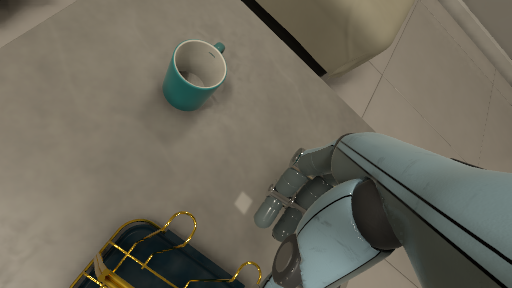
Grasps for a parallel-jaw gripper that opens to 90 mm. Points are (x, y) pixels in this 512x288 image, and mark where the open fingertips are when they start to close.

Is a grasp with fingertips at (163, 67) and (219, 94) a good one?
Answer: Yes

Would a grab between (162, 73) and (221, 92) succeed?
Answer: Yes

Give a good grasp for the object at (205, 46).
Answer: [[168, 57], [220, 89]]

